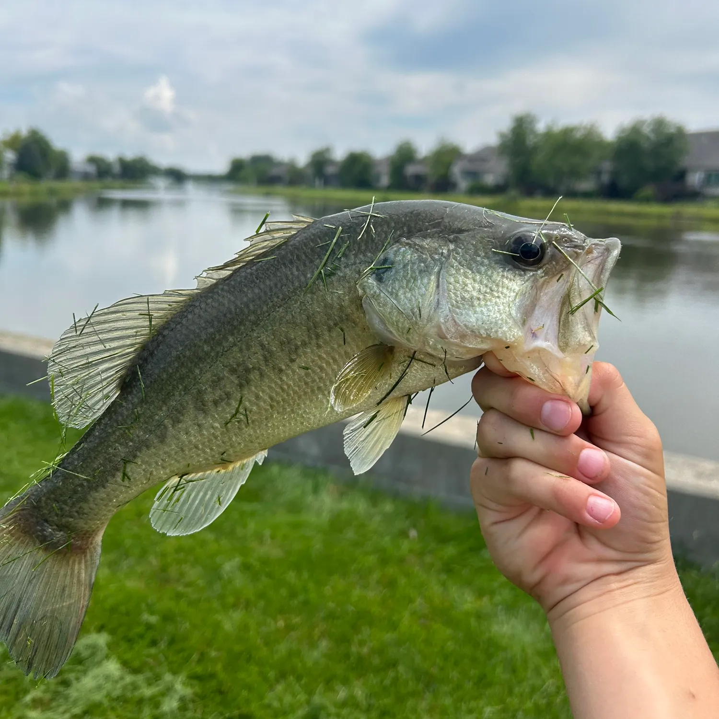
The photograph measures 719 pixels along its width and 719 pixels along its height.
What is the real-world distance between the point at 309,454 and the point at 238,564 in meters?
1.48

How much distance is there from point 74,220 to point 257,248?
40950mm

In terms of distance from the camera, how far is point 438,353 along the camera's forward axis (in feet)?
4.92

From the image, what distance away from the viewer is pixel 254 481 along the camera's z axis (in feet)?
15.9

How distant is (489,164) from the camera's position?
160 ft

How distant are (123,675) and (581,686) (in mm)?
2403

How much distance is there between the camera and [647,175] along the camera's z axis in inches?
1307

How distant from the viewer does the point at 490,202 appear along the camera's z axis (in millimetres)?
18250

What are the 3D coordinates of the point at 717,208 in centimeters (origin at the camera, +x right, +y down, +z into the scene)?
(1676, -706, 2584)

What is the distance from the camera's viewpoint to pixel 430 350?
1.50 meters

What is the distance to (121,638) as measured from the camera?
3088 millimetres

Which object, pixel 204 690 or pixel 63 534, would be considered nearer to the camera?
pixel 63 534

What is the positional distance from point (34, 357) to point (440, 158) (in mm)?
36600

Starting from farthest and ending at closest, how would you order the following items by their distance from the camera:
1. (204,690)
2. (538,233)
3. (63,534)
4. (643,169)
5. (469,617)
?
(643,169)
(469,617)
(204,690)
(63,534)
(538,233)

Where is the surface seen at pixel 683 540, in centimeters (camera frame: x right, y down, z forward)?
(223, 124, 379)

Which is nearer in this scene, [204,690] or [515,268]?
[515,268]

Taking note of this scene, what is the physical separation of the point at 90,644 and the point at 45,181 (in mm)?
80215

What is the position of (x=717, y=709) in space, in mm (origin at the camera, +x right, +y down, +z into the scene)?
(955, 933, 1471)

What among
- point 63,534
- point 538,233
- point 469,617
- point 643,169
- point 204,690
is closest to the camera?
point 538,233

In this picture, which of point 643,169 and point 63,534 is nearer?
point 63,534

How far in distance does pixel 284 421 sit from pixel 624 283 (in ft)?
52.4

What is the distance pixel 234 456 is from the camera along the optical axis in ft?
5.41

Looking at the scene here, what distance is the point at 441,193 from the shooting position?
31.7 m
